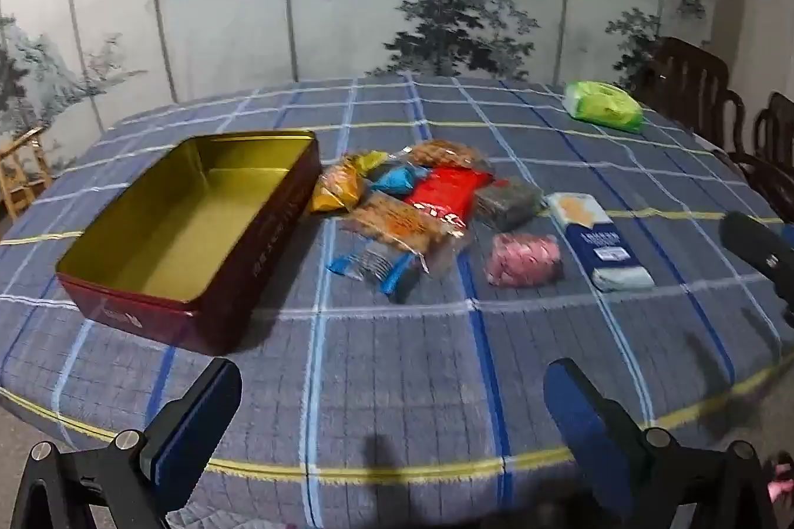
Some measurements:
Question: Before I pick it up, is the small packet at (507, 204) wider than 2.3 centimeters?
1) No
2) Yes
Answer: 2

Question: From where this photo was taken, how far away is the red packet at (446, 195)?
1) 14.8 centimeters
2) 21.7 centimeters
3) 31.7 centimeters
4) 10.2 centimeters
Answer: 3

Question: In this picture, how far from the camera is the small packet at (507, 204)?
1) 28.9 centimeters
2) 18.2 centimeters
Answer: 1

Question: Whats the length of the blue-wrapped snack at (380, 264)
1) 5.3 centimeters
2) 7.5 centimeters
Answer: 1

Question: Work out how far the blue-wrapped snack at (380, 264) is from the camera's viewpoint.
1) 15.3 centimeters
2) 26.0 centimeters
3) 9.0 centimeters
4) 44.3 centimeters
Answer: 2

